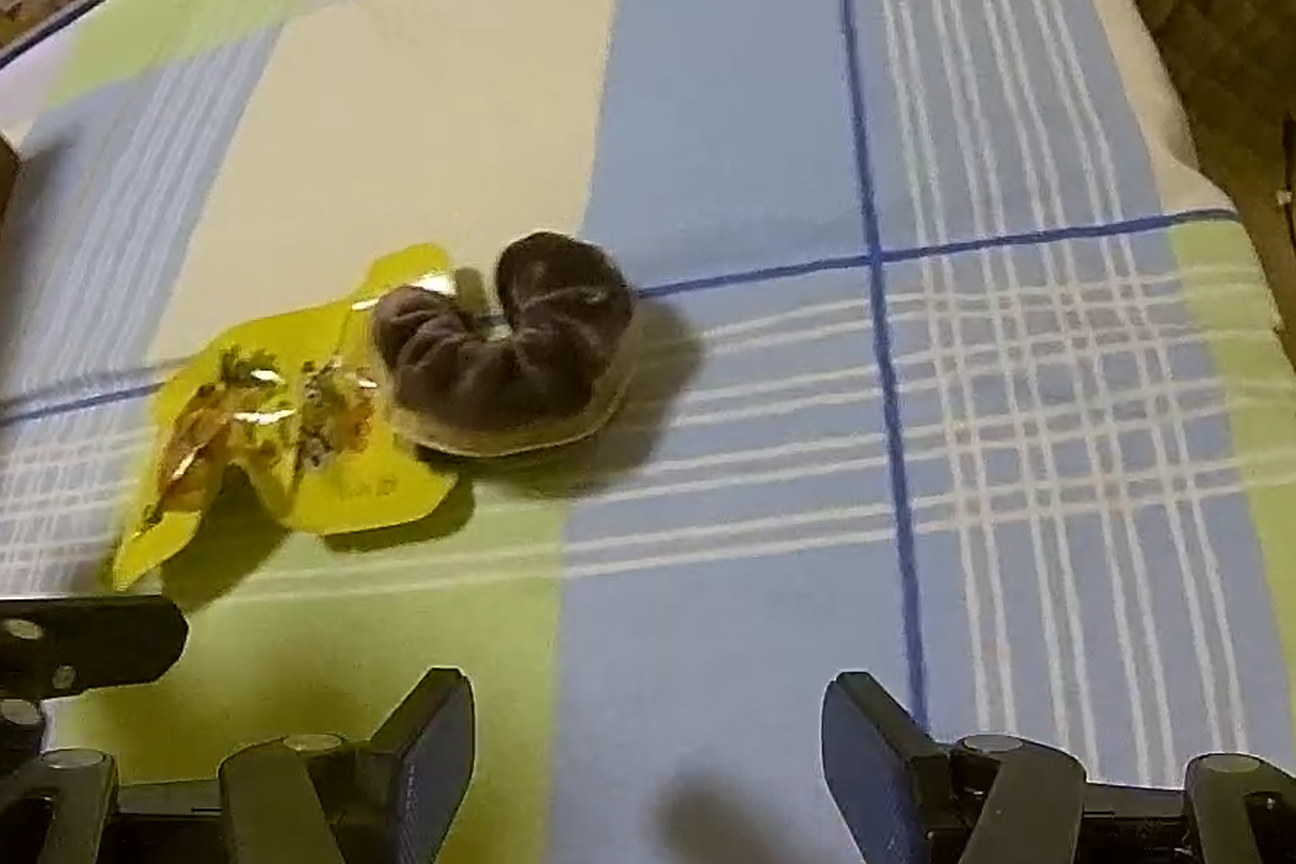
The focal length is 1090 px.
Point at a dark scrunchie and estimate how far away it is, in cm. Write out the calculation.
Location: (476, 383)
Edge pixels: (393, 391), (632, 295)
Size in the image = √((632 − 393)² + (391 − 295)²) = 258 px
Real size ≈ 5.7 cm
Distance from the camera = focal length × real size / size in the image = 1090 × 5.7 / 258 = 24.1 cm
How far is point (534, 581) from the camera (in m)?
0.241
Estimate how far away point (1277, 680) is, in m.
0.180
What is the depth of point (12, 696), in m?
0.147
